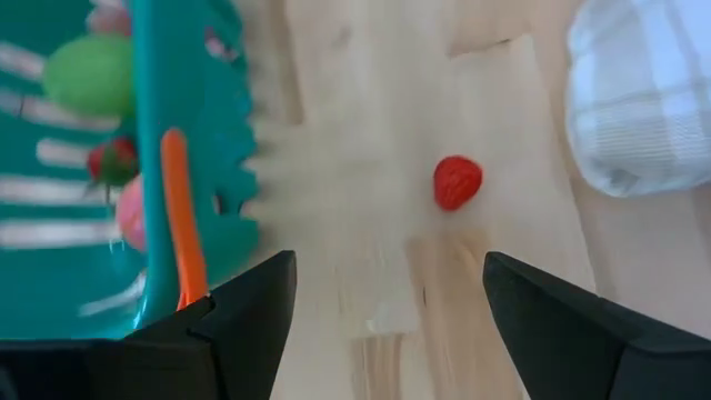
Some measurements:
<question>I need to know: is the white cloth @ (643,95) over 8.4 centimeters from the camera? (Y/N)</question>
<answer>Y.</answer>
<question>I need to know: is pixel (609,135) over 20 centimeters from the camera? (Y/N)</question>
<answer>N.</answer>
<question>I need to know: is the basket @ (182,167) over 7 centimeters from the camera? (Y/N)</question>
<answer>Y.</answer>
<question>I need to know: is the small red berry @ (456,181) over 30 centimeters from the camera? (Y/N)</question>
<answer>N.</answer>
